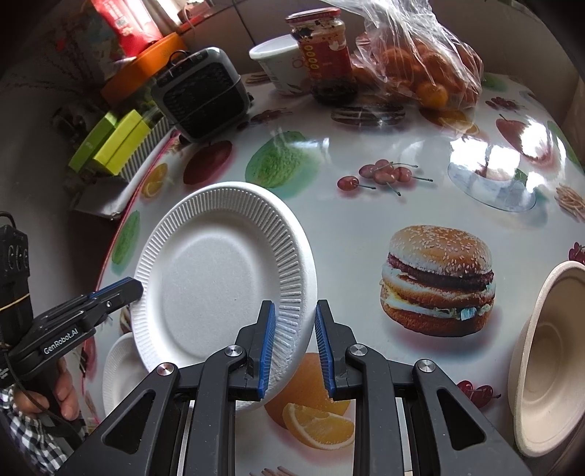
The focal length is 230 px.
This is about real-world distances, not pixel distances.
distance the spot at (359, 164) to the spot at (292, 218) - 4.3 in.
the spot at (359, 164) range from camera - 7.8 in.
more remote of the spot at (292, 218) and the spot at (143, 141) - The spot at (143, 141).
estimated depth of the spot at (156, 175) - 12.7 in.
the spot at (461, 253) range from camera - 5.3 in.
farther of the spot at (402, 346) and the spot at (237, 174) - The spot at (237, 174).
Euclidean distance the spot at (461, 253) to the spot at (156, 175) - 16.9 in.
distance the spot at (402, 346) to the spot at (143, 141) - 22.3 in.
